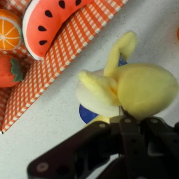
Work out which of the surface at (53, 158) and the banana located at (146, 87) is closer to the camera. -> Out of the surface at (53, 158) and the banana located at (146, 87), closest to the camera is the surface at (53, 158).
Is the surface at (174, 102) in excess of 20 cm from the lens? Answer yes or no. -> Yes.
